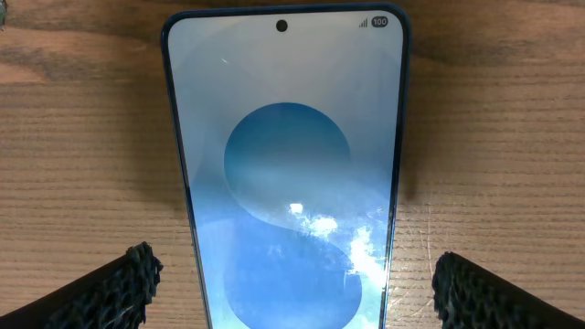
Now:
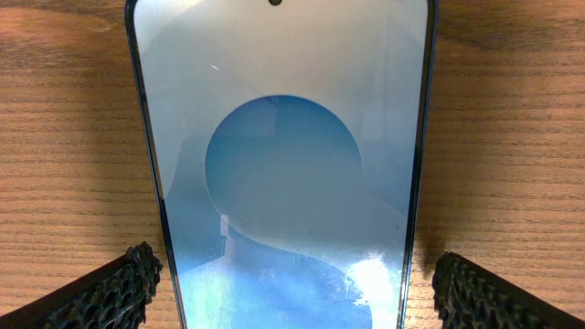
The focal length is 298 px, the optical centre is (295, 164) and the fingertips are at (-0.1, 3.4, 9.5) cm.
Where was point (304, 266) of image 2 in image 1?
[304, 242]
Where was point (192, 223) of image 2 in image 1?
[212, 208]
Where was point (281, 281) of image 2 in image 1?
[284, 254]
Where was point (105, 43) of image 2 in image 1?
[142, 59]
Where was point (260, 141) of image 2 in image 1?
[269, 139]
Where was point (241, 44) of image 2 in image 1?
[254, 62]
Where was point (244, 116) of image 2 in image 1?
[256, 119]
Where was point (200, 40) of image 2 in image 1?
[221, 59]
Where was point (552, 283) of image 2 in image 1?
[512, 257]
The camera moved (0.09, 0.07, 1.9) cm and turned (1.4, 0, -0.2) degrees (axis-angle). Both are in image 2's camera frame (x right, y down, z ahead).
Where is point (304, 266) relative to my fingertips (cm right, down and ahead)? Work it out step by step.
Same point in image 1: (304, 242)
Lens distortion: small
Without the rotation = (304, 242) rotated by (-1.4, 0, 0.2) degrees = (304, 250)
Shift in y = 250 - 266 = -16 px
Pixels from centre = 250 - 164 = 86 px
Depth = (focal length × move down - pixels from centre × move ahead) / shift = (298 × 0.07 - 86 × 1.9) / (-16) = (20.86 - 163.4) / (-16) = -142.54 / (-16) = 8.9 cm
Right of the camera = (x - centre x) × depth / focal length = (304 - 295) × 8.9 / 298 = 0.3 cm
Down from the camera = (y - centre y) × depth / focal length = (266 - 164) × 8.9 / 298 = 3.0 cm
Offset = (right, down, depth) - fingertips = (0.3, 3.0, 8.9) - (-0.1, 3.4, 9.5) = (0.4, -0.4, -0.6) cm
Between the fingers? yes
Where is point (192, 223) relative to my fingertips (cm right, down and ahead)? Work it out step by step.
Same point in image 1: (212, 208)
Lens distortion: small
Without the rotation = (212, 208) rotated by (-1.4, 0, 0.2) degrees = (212, 215)
Shift in x = 212 - 192 = 20 px
Pixels from centre = 212 - 295 = -83 px
Depth = (focal length × move right - pixels from centre × move ahead) / shift = (298 × 0.09 - (-83) × 1.9) / 20 = (26.82 - (-157.7)) / 20 = 184.52 / 20 = 9.2 cm
Right of the camera = (x - centre x) × depth / focal length = (192 - 295) × 9.2 / 298 = -3.2 cm
Down from the camera = (y - centre y) × depth / focal length = (223 - 164) × 9.2 / 298 = 1.8 cm
Offset = (right, down, depth) - fingertips = (-3.2, 1.8, 9.2) - (-0.1, 3.4, 9.5) = (-3.1, -1.6, -0.3) cm
Between the fingers? maybe
